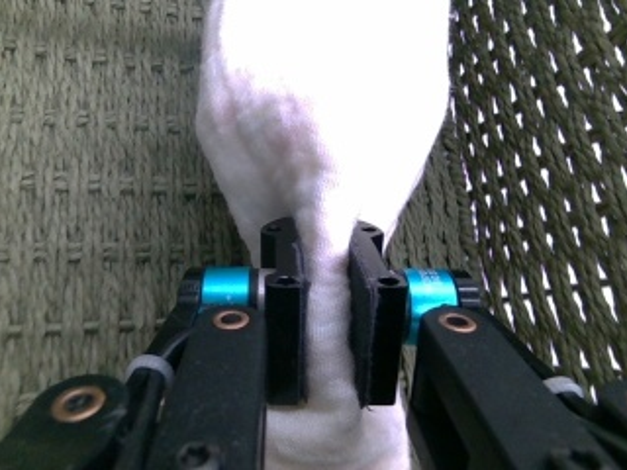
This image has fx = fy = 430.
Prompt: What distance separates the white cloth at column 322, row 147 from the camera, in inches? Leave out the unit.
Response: 3.8

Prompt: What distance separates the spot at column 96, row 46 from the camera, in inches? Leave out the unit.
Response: 6.1

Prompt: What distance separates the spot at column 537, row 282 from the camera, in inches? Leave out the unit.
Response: 6.4

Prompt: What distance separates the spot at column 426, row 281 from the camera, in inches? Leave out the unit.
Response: 3.3

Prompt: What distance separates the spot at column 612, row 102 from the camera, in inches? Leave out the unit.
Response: 5.5

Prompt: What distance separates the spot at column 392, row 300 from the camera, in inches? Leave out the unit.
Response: 3.1

